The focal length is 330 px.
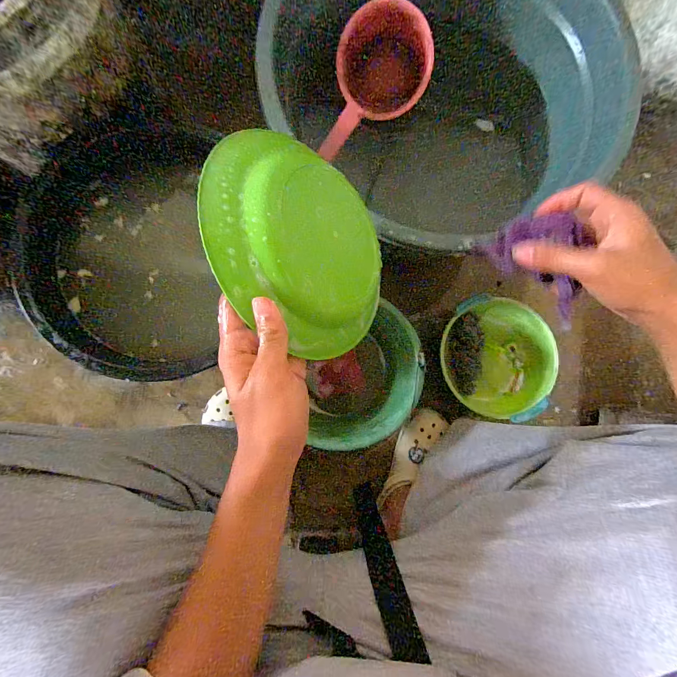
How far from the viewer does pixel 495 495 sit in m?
0.390

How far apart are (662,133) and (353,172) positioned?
75.9 centimetres

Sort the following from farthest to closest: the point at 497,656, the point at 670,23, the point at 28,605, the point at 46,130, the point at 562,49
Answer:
1. the point at 670,23
2. the point at 562,49
3. the point at 46,130
4. the point at 497,656
5. the point at 28,605

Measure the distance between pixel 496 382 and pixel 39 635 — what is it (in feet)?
2.143

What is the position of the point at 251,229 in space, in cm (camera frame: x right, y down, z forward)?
(-6.4, -8.0, 24.3)

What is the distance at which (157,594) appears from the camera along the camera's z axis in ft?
0.912

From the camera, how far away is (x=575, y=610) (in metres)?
0.301

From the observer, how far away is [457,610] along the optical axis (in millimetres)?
325

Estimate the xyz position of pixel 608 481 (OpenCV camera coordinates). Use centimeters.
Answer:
(25.9, 13.7, 31.9)

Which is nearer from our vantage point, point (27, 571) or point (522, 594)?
point (27, 571)

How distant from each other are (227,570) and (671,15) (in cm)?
101.4

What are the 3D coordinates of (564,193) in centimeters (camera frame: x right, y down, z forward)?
(21.4, -13.7, 31.4)

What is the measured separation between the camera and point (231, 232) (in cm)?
24.2

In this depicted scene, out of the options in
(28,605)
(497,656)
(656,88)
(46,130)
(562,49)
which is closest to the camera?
(28,605)

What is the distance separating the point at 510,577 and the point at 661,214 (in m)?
1.004

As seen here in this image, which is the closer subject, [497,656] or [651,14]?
[497,656]

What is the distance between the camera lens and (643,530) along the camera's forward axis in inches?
11.31

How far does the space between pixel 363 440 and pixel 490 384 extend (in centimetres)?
28.6

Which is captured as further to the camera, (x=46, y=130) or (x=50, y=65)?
(x=46, y=130)

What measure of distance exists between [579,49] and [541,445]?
58.8 cm

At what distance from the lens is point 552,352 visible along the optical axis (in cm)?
59.5

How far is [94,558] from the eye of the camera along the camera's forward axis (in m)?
0.258

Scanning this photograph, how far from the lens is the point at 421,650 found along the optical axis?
316 millimetres
